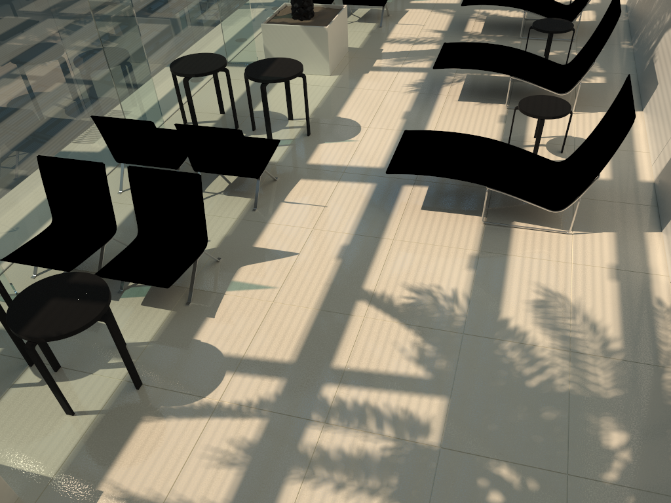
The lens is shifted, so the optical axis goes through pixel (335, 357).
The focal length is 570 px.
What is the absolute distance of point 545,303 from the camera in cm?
481

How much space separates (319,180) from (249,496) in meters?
3.93

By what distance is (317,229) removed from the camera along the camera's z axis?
18.7 ft

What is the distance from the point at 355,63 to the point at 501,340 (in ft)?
19.8

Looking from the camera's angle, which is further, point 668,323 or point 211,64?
point 211,64

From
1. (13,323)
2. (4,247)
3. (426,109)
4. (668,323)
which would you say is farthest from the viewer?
(426,109)

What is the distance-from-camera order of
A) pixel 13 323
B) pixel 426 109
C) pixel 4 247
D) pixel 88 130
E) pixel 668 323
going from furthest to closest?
pixel 426 109 → pixel 88 130 → pixel 4 247 → pixel 668 323 → pixel 13 323

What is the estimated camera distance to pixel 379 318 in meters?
4.77

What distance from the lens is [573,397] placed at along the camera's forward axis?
13.5 feet

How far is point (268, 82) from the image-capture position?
641 cm

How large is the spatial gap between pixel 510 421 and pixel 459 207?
271 centimetres

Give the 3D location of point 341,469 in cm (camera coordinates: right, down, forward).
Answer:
(4, 74, 379)

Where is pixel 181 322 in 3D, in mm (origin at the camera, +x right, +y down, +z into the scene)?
(-1302, -298, 4842)

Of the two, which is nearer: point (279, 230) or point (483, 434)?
point (483, 434)

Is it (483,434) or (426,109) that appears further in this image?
(426,109)

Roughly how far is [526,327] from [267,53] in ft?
20.3

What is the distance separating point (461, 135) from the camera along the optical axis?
5.95 meters

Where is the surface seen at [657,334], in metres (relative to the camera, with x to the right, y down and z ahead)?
(2.54, -0.18, 4.51)

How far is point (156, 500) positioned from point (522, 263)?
3676mm

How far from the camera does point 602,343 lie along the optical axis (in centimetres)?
447

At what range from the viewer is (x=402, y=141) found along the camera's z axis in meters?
5.96

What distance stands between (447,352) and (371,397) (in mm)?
751

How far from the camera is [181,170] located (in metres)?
6.63
